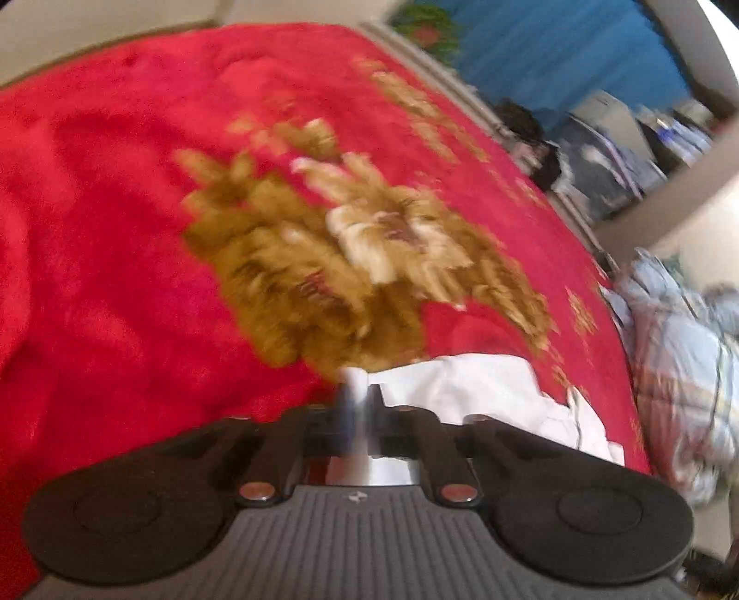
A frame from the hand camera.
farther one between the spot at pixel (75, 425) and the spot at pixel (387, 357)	spot at pixel (387, 357)
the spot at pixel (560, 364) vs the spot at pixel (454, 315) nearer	spot at pixel (454, 315)
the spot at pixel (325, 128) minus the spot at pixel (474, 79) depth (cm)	-151.6
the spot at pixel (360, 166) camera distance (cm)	33.6
